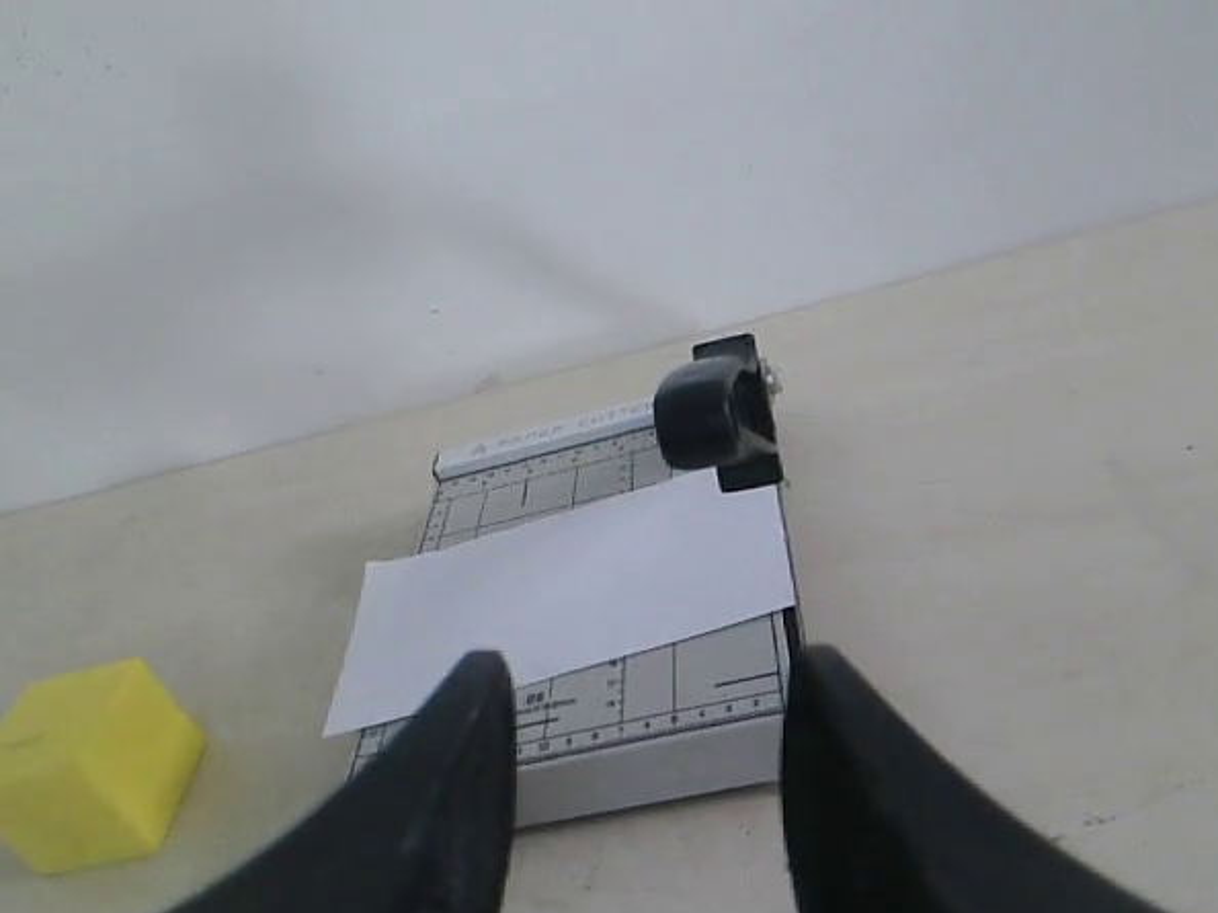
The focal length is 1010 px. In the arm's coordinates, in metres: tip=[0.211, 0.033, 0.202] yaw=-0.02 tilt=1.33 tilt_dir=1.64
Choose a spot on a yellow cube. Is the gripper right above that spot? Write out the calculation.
Yellow cube: pixel (103, 749)
Going straight down, the gripper lands: below the picture
Error right in the picture ≈ -0.302 m
Error up in the picture ≈ 0.205 m
Picture right, in the arm's axes = (cos(yaw), sin(yaw)) = (cos(-0.02), sin(-0.02)) = (1.000, -0.020)
Picture up, in the arm's axes = (-sin(yaw), cos(yaw)) = (0.020, 1.000)
Move = error right · picture right + error up · picture up = -0.302 · (1.000, -0.020) + 0.205 · (0.020, 1.000) = (-0.298, 0.211) m
New position = tip + move = (0.211, 0.033) + (-0.298, 0.211) = (-0.087, 0.244) m
Length of the move = √((-0.298)² + 0.211²) = 0.365 m
Lined up (within 0.02 m)? 0.365 ≥ 0.02, so no
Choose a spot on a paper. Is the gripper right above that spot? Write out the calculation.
Paper: pixel (667, 563)
Going straight down, the gripper lands: below the picture
Error right in the picture ≈ -0.053 m
Error up in the picture ≈ 0.253 m
Picture right, in the arm's axes = (cos(yaw), sin(yaw)) = (cos(-0.02), sin(-0.02)) = (1.000, -0.020)
Picture up, in the arm's axes = (-sin(yaw), cos(yaw)) = (0.020, 1.000)
Move = error right · picture right + error up · picture up = -0.053 · (1.000, -0.020) + 0.253 · (0.020, 1.000) = (-0.048, 0.254) m
New position = tip + move = (0.211, 0.033) + (-0.048, 0.254) = (0.163, 0.287) m
Length of the move = √((-0.048)² + 0.254²) = 0.258 m
Lined up (within 0.02 m)? 0.258 ≥ 0.02, so no
